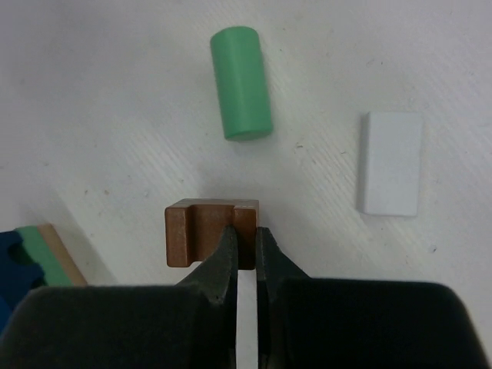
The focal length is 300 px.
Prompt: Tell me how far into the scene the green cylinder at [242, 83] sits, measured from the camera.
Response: 17.1 centimeters.

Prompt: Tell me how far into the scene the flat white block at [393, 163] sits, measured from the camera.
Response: 17.0 centimeters.

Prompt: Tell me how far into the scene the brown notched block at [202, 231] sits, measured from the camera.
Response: 15.1 centimeters.

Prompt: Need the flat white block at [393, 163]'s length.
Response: 5.8 centimeters.

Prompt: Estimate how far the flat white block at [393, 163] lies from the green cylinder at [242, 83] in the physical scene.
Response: 9.6 centimeters.

